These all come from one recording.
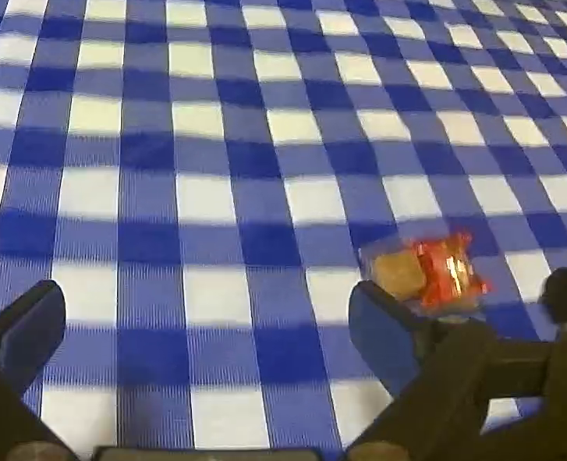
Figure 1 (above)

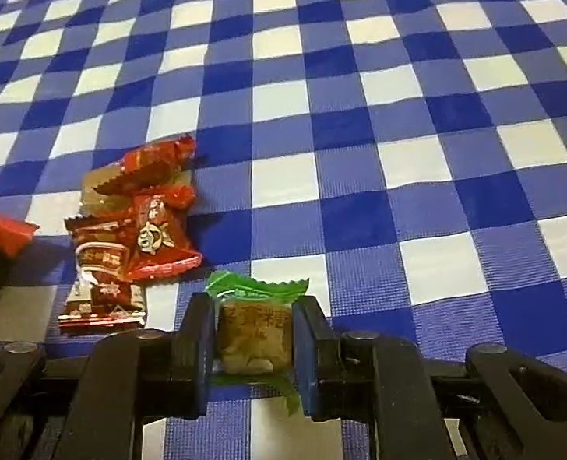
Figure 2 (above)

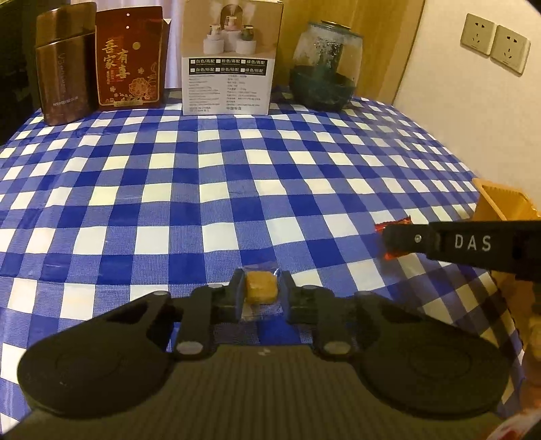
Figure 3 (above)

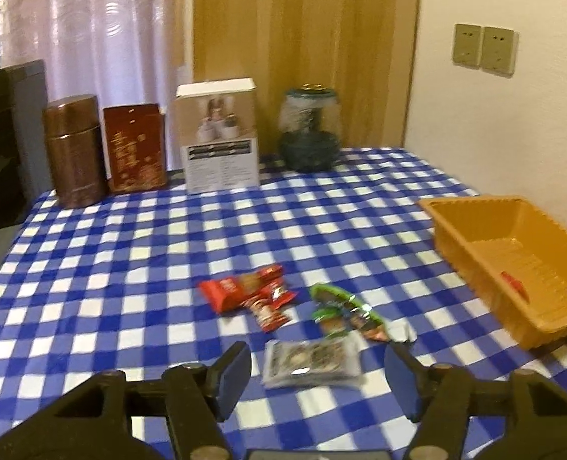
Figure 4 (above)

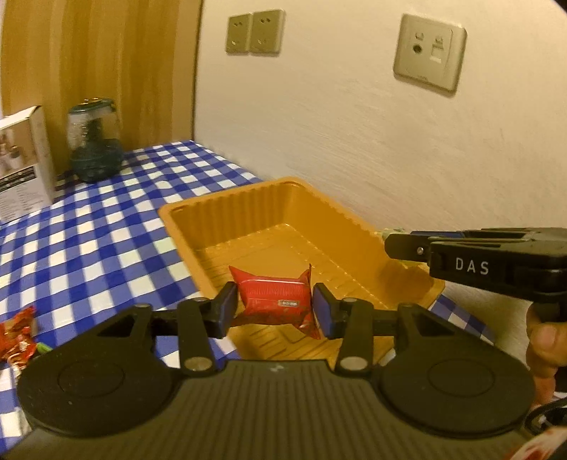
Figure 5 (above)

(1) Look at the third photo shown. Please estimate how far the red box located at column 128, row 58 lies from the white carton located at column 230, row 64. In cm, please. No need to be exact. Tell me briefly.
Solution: Roughly 15 centimetres in a straight line.
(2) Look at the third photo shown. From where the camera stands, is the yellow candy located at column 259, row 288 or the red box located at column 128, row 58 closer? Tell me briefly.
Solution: Going with the yellow candy.
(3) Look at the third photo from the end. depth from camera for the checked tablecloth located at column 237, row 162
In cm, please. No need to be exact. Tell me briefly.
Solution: About 27 centimetres.
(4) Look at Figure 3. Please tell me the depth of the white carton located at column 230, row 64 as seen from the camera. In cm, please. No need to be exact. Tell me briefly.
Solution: Roughly 30 centimetres from the viewpoint.
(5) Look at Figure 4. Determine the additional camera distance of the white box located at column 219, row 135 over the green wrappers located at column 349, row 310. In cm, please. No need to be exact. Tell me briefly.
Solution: Roughly 26 centimetres farther from the camera.
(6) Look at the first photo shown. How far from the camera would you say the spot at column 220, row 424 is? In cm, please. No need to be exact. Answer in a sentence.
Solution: The camera is 20 centimetres from the spot at column 220, row 424.
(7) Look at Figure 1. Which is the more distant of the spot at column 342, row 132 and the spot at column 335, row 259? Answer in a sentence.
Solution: It would be the spot at column 342, row 132.
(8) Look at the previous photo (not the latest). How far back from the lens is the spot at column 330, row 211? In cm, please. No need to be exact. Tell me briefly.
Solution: Looks like 59 centimetres.
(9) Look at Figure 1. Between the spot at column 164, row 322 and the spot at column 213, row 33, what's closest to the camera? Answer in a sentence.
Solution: The spot at column 164, row 322 is closer.
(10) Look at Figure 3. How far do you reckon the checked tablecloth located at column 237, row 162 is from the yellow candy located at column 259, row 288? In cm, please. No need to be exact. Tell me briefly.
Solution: Best guess: 16 centimetres.
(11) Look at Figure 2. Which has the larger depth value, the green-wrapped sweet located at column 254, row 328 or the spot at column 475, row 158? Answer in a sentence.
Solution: My answer is the spot at column 475, row 158.
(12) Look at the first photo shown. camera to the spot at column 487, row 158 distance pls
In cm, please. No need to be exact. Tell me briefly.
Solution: Looks like 33 centimetres.
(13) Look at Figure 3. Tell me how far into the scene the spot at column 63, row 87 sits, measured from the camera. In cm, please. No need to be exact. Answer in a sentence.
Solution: The camera is 25 centimetres from the spot at column 63, row 87.
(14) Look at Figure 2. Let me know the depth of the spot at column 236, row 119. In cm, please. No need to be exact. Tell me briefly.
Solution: 27 centimetres from the camera.
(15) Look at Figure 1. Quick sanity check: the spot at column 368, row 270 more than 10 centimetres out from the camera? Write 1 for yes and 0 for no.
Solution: 1
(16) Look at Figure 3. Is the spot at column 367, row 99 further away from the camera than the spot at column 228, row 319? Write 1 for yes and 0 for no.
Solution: 1
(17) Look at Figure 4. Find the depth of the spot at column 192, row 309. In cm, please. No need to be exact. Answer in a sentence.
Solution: The depth is 39 centimetres.
